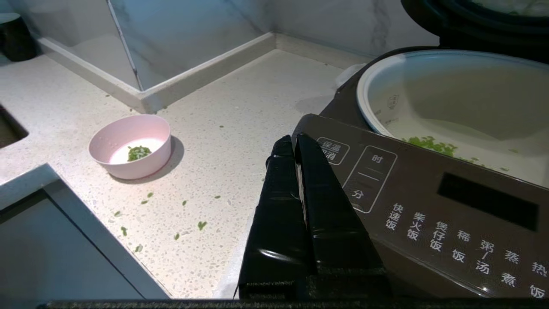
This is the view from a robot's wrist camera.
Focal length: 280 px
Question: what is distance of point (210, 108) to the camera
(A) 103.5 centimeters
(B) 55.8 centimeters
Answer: B

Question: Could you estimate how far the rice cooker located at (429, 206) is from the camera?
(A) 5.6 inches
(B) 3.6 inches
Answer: A

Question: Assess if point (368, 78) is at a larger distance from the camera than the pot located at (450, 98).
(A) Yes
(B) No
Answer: B

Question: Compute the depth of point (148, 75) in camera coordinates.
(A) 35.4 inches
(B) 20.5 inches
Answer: B

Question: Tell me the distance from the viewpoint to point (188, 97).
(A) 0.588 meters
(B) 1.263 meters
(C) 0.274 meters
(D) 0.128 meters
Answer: A

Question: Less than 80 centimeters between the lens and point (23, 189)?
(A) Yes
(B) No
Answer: A

